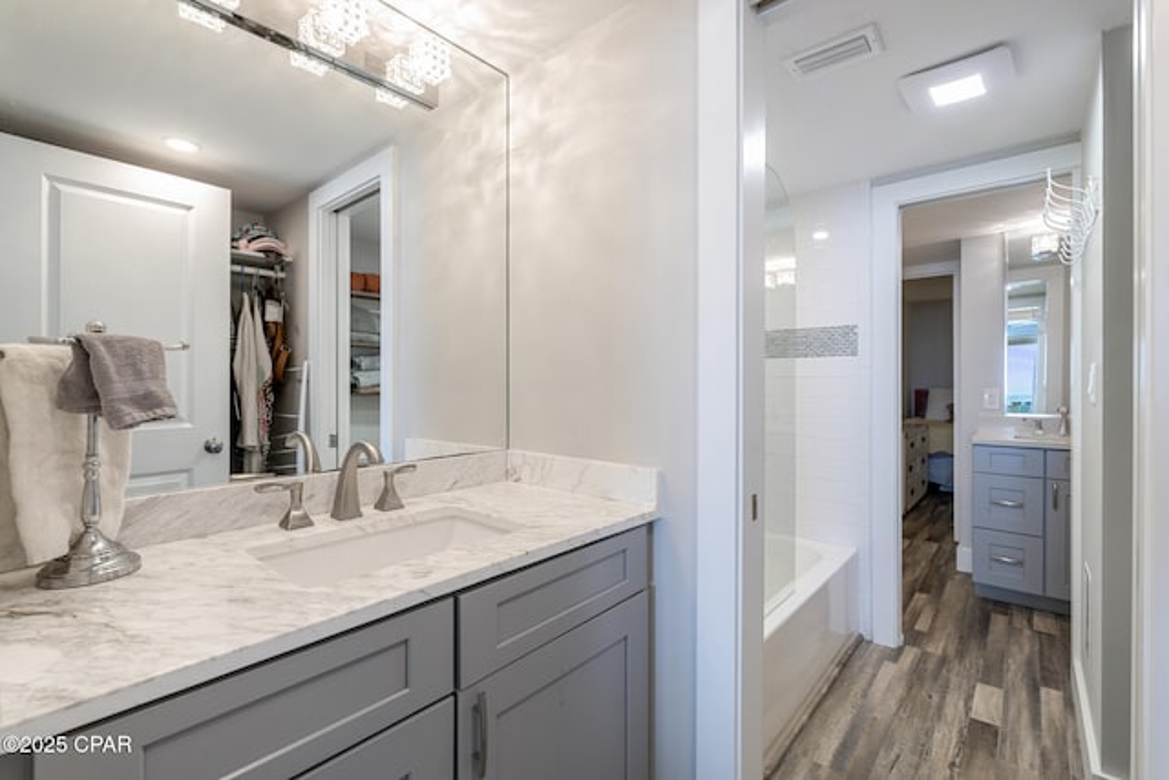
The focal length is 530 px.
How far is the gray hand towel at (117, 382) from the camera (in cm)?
83.9
